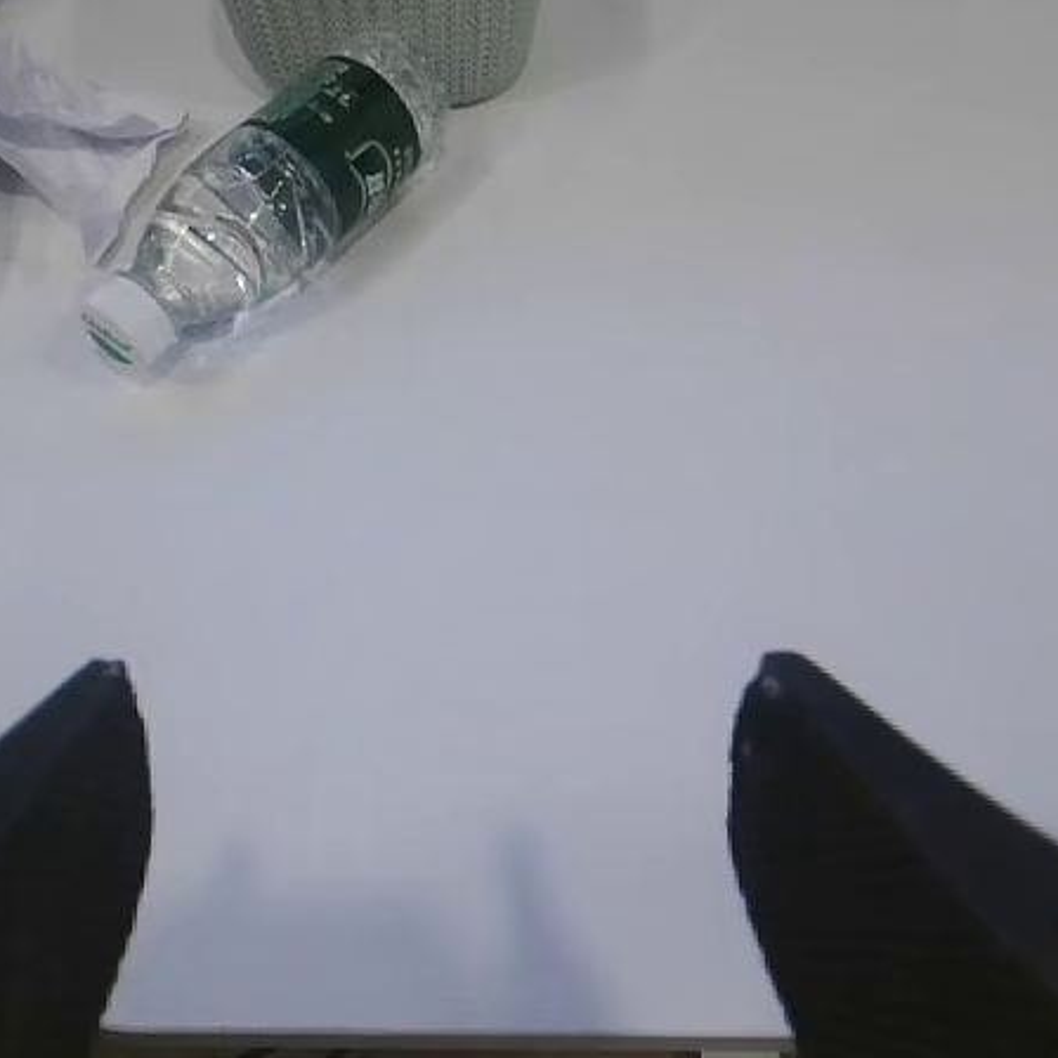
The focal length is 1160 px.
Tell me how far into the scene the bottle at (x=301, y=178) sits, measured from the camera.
The depth is 0.436 m.

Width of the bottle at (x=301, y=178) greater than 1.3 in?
yes

